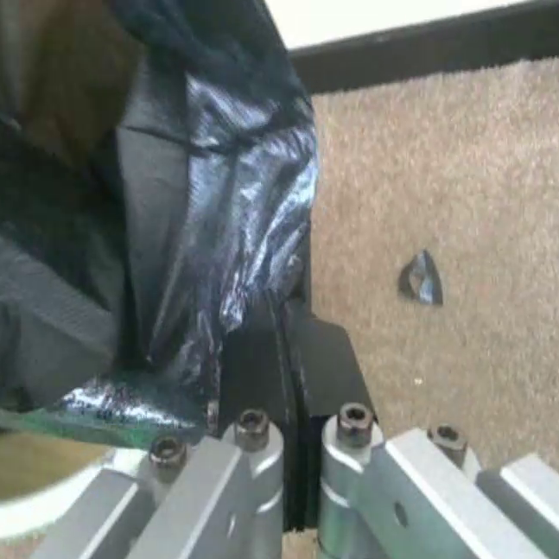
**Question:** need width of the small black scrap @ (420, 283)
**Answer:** 3.9 cm

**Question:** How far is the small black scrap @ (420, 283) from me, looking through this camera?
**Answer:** 43.1 cm

